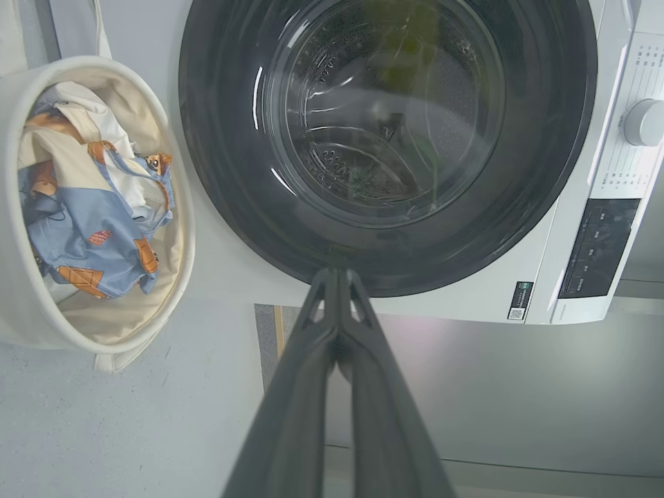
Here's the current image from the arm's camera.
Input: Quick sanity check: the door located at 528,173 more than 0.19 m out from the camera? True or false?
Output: true
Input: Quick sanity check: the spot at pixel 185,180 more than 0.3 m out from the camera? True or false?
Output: true
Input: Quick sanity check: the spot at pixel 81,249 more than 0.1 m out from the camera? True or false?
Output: true
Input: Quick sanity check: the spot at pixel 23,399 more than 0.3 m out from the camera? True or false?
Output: true
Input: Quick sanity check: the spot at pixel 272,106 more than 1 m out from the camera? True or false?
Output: false
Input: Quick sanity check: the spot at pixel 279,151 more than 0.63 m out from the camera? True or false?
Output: false
